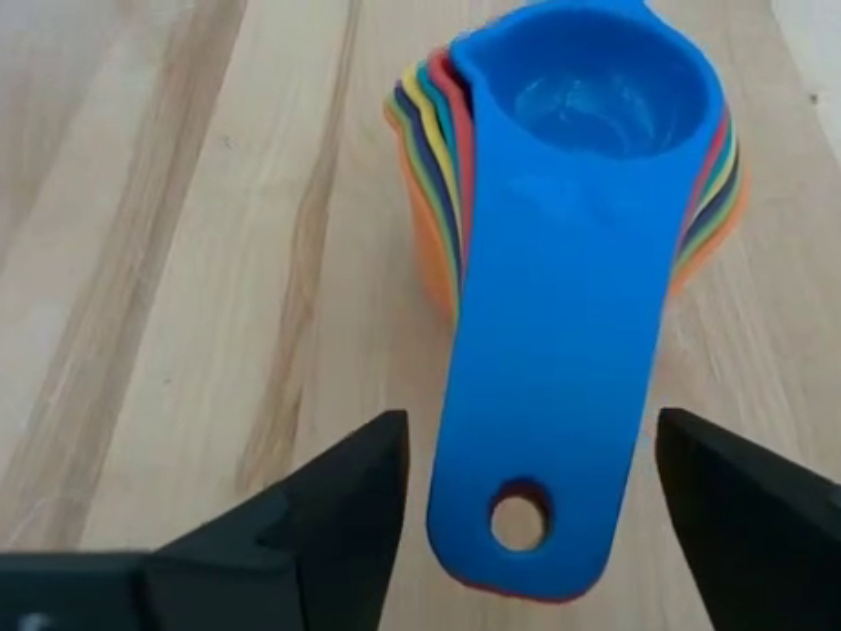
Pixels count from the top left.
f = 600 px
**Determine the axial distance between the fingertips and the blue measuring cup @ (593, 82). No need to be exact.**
Roughly 5 centimeters

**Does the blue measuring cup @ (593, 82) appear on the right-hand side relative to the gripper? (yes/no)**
Yes

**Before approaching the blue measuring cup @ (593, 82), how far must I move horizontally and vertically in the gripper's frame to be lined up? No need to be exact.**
2 centimeters right and 6 centimeters up

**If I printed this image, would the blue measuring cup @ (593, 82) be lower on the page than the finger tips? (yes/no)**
No

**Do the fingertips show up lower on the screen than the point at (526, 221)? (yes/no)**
Yes

